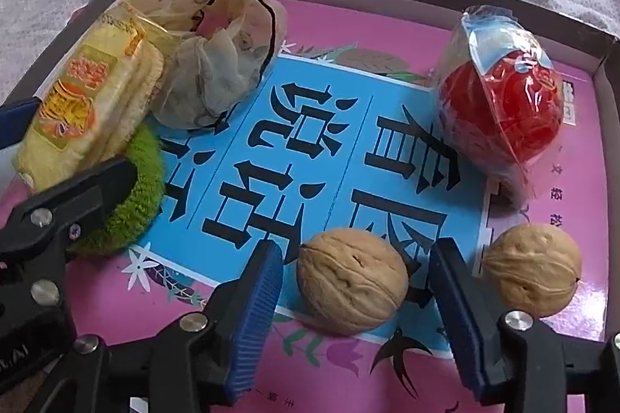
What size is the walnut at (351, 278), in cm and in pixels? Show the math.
Actual size ≈ 3.2 cm
Opposite edges: (301, 293), (404, 264)
Size in the image = sqrt((404 - 301)^2 + (293 - 264)^2) = 107 px
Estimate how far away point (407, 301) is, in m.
0.124
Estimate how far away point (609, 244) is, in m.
0.134
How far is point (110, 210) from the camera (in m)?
0.113
